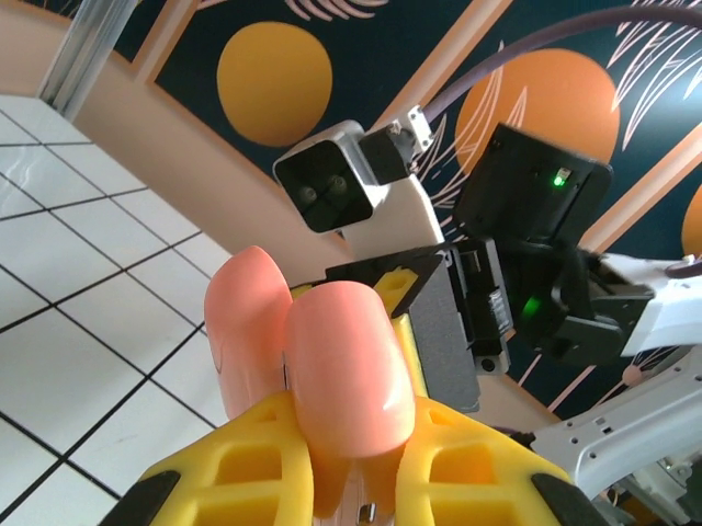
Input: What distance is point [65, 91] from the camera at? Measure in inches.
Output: About 26.1 inches.
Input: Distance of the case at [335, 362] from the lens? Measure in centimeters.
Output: About 7.2 centimeters.
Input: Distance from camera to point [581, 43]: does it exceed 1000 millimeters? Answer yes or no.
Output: No.
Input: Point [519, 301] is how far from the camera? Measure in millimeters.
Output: About 274 millimeters.
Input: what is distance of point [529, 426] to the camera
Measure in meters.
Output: About 0.751 meters.
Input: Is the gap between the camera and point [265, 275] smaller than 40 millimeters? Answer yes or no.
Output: No.
